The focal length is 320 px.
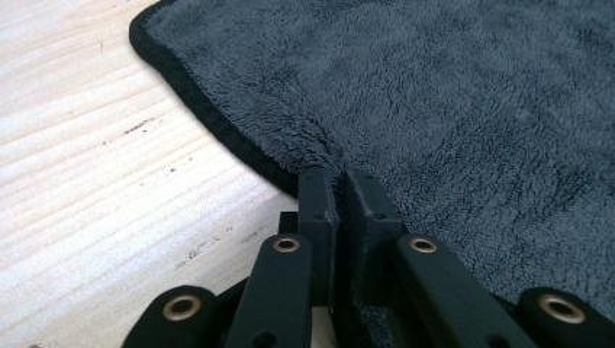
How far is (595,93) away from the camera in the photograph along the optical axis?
5.51 inches

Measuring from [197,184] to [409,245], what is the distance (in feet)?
0.266

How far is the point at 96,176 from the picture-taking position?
0.384ft

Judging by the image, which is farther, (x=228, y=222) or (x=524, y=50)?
(x=524, y=50)

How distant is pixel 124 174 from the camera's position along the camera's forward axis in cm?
11.8

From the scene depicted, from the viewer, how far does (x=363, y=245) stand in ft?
0.257

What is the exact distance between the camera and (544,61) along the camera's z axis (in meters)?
0.154

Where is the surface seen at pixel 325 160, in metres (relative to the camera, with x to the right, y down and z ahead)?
(0.006, -0.005, 0.105)

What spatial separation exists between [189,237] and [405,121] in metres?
0.090

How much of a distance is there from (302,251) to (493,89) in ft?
0.396

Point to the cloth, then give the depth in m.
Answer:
(435, 102), 0.128 m

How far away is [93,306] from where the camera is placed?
98mm

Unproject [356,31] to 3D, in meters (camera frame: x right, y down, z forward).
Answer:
(0.024, -0.072, 0.157)

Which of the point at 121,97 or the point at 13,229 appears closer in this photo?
the point at 13,229

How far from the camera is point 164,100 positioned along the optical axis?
135 millimetres

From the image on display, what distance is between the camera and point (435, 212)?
97mm

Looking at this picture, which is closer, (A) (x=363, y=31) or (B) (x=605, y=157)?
(B) (x=605, y=157)
